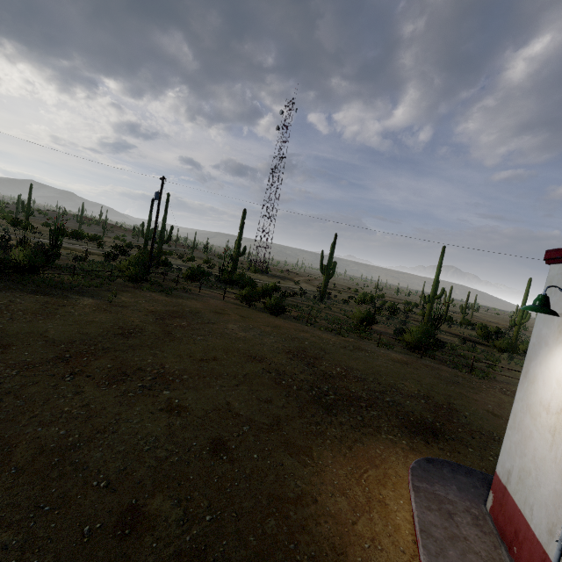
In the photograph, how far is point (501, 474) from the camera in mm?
5164

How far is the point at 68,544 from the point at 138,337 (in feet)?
26.0

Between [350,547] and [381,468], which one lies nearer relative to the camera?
[350,547]

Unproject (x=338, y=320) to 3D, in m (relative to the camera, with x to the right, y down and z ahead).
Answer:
(5.24, 3.64, 25.61)

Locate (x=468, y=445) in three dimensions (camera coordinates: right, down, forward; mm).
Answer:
(5142, 4516, 7707)

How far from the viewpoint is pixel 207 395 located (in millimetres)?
7488

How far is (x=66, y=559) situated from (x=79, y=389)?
13.4 ft

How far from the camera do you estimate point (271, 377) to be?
31.0ft

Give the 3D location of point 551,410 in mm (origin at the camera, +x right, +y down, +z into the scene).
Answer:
(4110, 1972, 4277)

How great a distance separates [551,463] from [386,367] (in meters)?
9.54

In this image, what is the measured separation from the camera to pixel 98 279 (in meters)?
20.3

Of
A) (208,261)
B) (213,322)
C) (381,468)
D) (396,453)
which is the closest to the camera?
(381,468)

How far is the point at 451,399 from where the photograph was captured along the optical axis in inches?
425

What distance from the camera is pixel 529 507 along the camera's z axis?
427 cm

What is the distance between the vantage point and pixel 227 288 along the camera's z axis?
31.0 meters

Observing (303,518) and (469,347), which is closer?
(303,518)

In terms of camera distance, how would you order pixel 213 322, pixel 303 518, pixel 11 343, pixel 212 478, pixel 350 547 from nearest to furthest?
pixel 350 547 → pixel 303 518 → pixel 212 478 → pixel 11 343 → pixel 213 322

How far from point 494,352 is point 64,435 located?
35480 millimetres

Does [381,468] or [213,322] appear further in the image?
[213,322]

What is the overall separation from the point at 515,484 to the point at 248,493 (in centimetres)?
448

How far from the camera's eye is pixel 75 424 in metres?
5.49

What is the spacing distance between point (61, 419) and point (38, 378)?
193 cm

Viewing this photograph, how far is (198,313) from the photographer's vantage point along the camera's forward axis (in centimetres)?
1695
